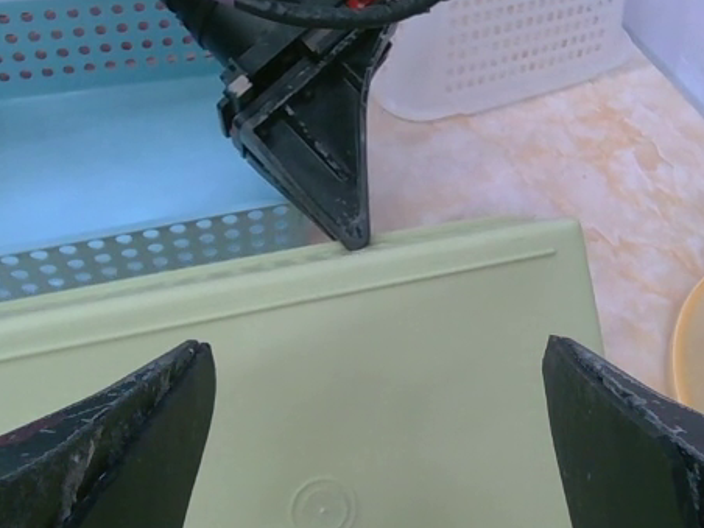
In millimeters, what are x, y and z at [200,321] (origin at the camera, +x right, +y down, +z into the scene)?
(-56, 21, 255)

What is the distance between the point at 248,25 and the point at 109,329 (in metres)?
0.15

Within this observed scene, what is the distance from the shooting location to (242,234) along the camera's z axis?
40.8cm

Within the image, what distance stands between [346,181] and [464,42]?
0.891 feet

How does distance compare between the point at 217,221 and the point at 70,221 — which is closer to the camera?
the point at 217,221

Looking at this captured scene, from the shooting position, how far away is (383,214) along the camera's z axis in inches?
19.49

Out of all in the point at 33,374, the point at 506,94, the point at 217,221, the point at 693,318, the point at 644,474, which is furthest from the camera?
the point at 506,94

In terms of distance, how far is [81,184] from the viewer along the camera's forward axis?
0.49 meters

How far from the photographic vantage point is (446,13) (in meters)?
0.50

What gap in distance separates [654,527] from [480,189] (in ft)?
1.45

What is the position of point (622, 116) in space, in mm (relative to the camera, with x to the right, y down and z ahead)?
(235, -129, 570)

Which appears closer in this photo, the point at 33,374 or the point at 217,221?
the point at 33,374

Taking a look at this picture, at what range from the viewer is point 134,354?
0.827 ft

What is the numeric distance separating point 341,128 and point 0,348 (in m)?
0.16

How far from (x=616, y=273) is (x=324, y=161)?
277 millimetres

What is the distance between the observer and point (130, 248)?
0.39 m

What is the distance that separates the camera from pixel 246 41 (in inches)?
12.29

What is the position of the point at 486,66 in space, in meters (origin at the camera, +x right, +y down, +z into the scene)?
(0.109, -0.160, 0.538)

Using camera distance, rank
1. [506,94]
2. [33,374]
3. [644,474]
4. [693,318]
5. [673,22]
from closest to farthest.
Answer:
[644,474] < [33,374] < [693,318] < [506,94] < [673,22]

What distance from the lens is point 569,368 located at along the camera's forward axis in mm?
128

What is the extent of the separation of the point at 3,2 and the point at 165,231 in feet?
0.72

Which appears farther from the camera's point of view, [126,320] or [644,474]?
[126,320]

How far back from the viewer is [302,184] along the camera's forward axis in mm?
303
